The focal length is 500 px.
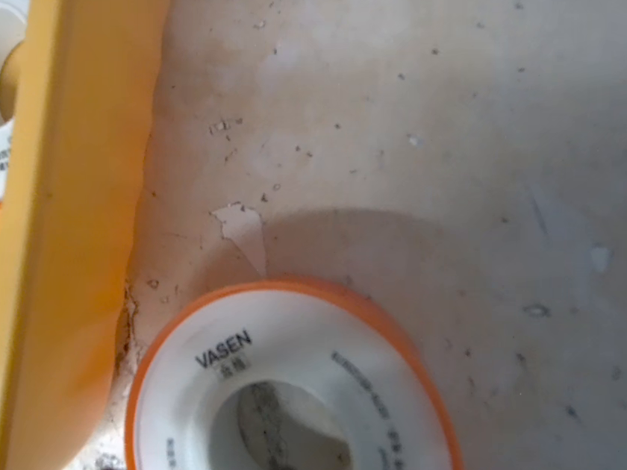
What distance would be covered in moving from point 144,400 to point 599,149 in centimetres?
10.9

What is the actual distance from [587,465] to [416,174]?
67 mm

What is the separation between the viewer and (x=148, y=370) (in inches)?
4.16

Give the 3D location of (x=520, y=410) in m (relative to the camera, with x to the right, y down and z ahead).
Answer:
(0.043, 0.036, 0.129)

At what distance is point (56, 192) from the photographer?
74 mm

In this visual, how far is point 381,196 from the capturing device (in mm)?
130

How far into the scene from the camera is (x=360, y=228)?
5.13 inches

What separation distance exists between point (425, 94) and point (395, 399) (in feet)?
0.212

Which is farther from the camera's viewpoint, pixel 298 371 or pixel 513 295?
pixel 513 295

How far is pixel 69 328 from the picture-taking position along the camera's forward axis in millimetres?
92

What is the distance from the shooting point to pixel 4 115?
128 millimetres

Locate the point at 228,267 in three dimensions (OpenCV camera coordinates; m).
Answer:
(-0.023, 0.008, 0.134)

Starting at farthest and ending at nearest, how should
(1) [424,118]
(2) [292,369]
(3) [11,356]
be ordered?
(1) [424,118] → (2) [292,369] → (3) [11,356]

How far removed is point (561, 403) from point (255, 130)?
0.290 ft

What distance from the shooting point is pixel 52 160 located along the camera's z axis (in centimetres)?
7.1

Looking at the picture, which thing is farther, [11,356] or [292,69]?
[292,69]

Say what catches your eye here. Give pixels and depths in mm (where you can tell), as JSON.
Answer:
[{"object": "storage box", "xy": [107, 124]}, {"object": "worktop", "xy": [604, 86], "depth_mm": 125}, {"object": "white-faced roll", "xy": [380, 386], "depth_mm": 107}]

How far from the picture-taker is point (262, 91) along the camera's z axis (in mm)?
131
